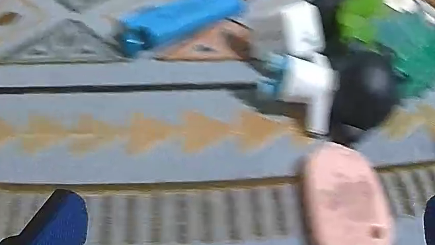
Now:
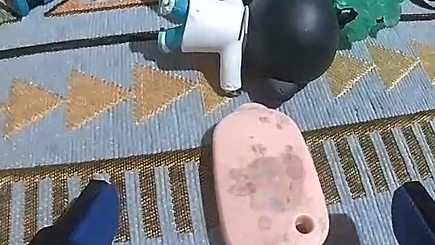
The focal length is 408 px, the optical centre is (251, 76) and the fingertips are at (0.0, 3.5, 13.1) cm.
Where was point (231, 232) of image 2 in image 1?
[323, 236]
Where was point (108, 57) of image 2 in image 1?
[215, 100]
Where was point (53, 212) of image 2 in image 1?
[176, 218]
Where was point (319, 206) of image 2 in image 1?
[385, 220]
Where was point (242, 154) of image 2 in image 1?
[331, 179]
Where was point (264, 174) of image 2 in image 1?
[346, 195]
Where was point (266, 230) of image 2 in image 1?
[349, 235]
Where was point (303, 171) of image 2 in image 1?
[374, 194]
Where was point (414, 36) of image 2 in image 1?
out of view
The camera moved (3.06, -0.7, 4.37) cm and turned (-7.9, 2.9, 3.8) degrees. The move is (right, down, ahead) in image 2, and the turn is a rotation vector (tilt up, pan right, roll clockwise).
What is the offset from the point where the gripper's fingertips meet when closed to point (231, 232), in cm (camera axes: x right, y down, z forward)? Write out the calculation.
In image 1: (323, 236)
Lens distortion: too large to triangulate
Depth ≈ 11.5 cm
Right of the camera ≈ -0.6 cm
Down from the camera ≈ 4.7 cm
From the fingertips = (right, down, depth) - fingertips = (-0.6, 4.7, 11.5) - (0.0, 3.5, 13.1) = (-0.6, 1.2, -1.6) cm
Is that point where the fingertips would close? yes
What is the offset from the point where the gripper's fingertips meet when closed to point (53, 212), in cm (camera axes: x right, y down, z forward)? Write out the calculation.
In image 1: (176, 218)
Lens distortion: too large to triangulate
Depth ≈ 11.9 cm
Right of the camera ≈ -6.6 cm
Down from the camera ≈ 4.5 cm
From the fingertips = (right, down, depth) - fingertips = (-6.6, 4.5, 11.9) - (0.0, 3.5, 13.1) = (-6.6, 1.0, -1.2) cm
Is that point where the fingertips would close? no
